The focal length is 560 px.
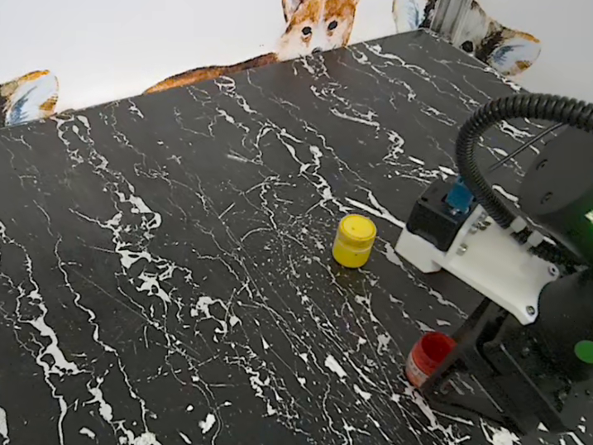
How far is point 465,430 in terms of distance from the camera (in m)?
0.425

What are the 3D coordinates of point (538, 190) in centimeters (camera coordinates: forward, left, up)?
(29.9, -11.5, 1.4)

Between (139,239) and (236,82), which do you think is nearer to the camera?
(139,239)

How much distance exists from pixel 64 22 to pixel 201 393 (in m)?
0.434

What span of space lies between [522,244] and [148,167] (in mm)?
370

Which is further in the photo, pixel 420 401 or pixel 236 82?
pixel 236 82

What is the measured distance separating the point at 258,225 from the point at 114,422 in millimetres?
233

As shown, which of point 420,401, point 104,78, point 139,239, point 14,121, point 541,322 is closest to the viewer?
point 541,322

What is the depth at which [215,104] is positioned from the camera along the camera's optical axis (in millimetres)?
685

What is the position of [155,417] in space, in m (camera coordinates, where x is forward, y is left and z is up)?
(0.379, 0.103, -0.131)

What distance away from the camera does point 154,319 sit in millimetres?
437

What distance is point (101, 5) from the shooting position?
2.035ft

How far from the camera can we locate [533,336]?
352mm

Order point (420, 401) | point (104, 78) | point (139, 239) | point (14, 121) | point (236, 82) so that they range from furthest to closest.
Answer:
point (236, 82), point (104, 78), point (14, 121), point (139, 239), point (420, 401)

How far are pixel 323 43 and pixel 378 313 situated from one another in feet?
1.624

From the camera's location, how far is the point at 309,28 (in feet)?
2.728

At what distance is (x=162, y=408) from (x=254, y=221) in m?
0.210

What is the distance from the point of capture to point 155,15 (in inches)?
26.31

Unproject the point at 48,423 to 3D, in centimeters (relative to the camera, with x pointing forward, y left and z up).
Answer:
(35.7, 17.4, -13.2)

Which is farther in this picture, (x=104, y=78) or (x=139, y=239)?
(x=104, y=78)

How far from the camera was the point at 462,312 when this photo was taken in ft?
1.671

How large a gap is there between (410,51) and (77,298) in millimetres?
624

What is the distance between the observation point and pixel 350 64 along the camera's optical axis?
81.4 centimetres
